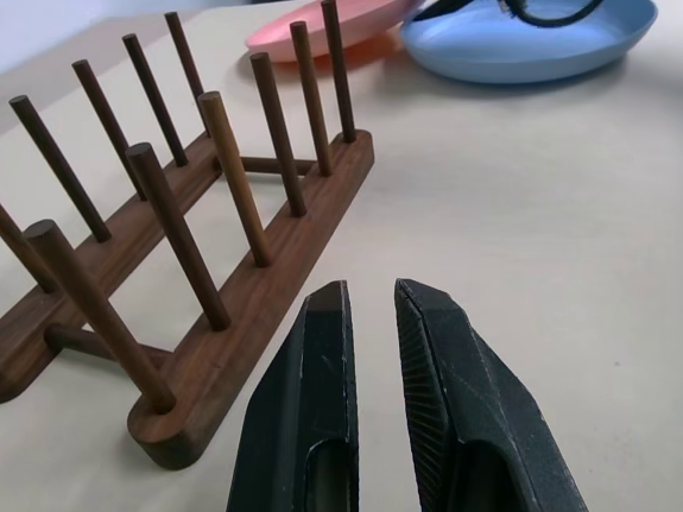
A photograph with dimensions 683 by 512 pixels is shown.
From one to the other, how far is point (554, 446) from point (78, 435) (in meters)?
0.182

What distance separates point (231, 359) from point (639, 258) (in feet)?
0.584

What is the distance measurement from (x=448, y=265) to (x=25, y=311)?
0.666ft

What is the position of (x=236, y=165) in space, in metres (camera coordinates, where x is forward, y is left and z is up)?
(0.183, 0.041, 0.035)

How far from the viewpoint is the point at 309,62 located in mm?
228

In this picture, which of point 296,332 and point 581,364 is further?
point 581,364

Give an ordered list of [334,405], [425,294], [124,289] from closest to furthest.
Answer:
[334,405] < [425,294] < [124,289]

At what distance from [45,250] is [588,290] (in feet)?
0.646

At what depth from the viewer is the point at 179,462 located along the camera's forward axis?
0.530ft

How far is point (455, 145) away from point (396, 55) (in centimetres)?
16.7

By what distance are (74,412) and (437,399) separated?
0.588 feet

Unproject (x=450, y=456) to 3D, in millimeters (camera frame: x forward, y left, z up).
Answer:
(62, -14, -26)

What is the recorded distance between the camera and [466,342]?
7.3 cm

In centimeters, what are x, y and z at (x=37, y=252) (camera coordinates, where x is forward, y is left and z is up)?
(12.6, 8.4, 0.1)

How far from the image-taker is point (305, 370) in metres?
0.070

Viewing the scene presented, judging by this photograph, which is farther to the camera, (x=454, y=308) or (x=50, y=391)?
(x=50, y=391)

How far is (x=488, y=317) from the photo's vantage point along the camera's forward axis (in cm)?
19.3

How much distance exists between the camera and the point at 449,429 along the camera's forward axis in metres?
0.062

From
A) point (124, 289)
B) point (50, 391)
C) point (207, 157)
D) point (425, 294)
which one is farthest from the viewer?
point (207, 157)

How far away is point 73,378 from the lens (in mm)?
203

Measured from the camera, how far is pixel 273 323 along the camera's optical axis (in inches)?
8.06

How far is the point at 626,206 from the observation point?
23.3cm

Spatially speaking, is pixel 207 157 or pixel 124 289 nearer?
pixel 124 289
